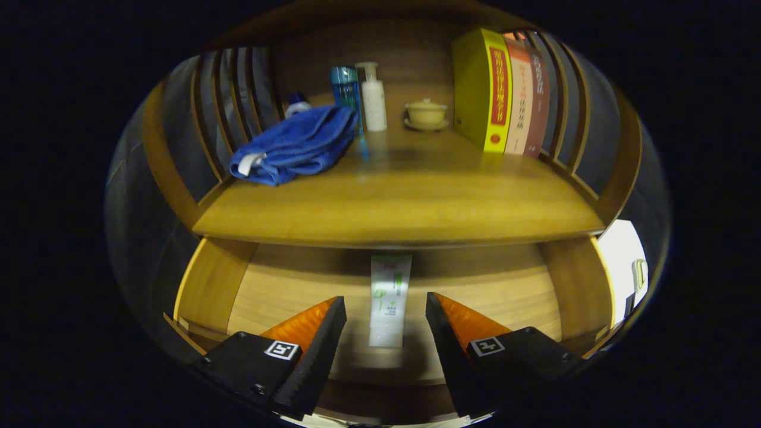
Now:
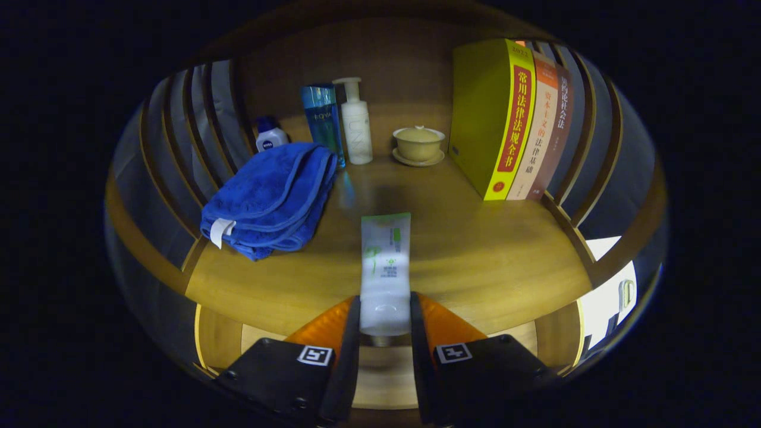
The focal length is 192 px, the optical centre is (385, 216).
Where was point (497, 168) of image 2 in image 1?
[491, 121]
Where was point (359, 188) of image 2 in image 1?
[374, 146]
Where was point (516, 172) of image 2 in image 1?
[509, 126]
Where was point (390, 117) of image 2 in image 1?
[403, 94]
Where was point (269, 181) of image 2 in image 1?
[302, 122]
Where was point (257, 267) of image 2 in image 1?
[276, 191]
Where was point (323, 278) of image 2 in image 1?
[339, 188]
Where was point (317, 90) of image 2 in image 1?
[342, 69]
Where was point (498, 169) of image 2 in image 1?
[491, 122]
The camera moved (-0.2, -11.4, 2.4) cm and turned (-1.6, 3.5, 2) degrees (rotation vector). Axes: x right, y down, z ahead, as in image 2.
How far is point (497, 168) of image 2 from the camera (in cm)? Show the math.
In image 1: (491, 121)
Lens distortion: too large to triangulate
Depth ≈ 21.6 cm
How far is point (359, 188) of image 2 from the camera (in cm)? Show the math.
In image 1: (374, 146)
Lens distortion: too large to triangulate
Depth ≈ 30.2 cm
